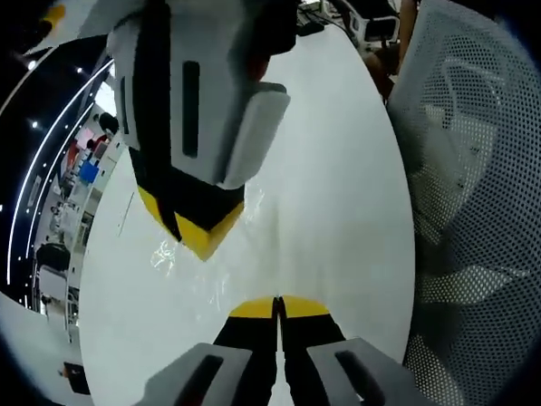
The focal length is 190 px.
The surface at (338, 246) and the surface at (416, 198): distance (cm)?
=> About 9.1 cm
how far between the surface at (431, 156) and the surface at (172, 334)
Give it in cm.
=> About 36.2 cm
What depth does the camera see the surface at (358, 54) at (cm)?
=> About 27.1 cm
In terms of distance to the camera, which is greater: the surface at (200, 268) or the surface at (416, 198)?
=> The surface at (200, 268)
What's the z-distance of the surface at (338, 246) from the camera (cm)?
=> About 15.6 cm
Would you say the surface at (431, 156) lies more than 30 cm from where the camera is? True or false?
=> False
For this image, is the surface at (388, 265) less than 6.7 cm away from the camera? True or false?
=> False
